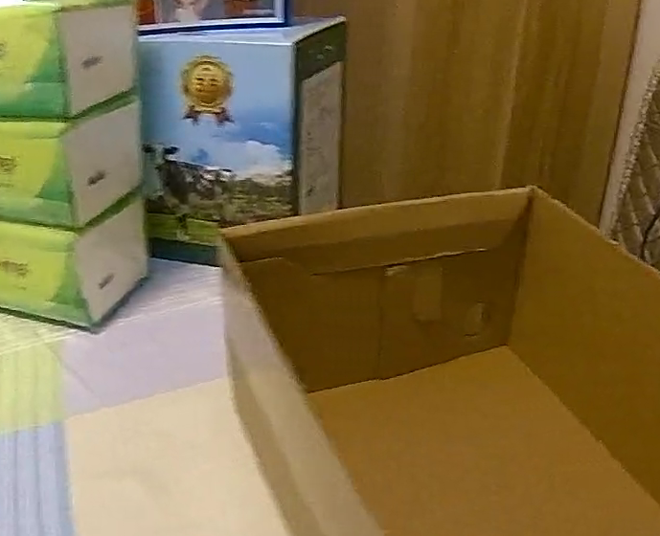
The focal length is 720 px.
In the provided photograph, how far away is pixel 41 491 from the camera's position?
389 millimetres

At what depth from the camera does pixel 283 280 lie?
1.373 feet

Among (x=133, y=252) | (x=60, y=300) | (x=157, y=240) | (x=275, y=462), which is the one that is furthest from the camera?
(x=157, y=240)

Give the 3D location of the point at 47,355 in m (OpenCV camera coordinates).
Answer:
(-0.213, 0.059, 0.508)

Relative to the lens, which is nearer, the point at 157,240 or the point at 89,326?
the point at 89,326

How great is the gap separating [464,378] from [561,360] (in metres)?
0.07

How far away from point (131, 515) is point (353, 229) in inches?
8.15

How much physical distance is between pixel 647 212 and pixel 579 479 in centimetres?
52.0

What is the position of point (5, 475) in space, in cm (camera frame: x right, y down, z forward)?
(-20.4, 11.9, 39.9)

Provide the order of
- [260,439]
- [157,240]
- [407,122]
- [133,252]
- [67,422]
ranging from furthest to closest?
[407,122]
[157,240]
[133,252]
[67,422]
[260,439]

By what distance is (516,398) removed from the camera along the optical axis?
1.528 feet

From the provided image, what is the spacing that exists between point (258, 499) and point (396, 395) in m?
0.12

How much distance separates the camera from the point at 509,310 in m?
0.50

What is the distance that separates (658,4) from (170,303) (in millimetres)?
719

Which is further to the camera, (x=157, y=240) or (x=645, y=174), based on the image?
(x=645, y=174)

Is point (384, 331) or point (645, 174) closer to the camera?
point (384, 331)

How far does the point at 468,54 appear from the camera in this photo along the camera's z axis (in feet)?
2.57

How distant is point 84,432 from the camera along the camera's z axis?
1.424ft

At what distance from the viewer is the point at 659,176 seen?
792 mm

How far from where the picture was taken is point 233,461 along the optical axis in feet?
1.36

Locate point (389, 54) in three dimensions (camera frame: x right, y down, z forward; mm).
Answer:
(59, -230, 741)

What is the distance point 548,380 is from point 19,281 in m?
0.40

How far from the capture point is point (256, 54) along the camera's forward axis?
1.711 feet
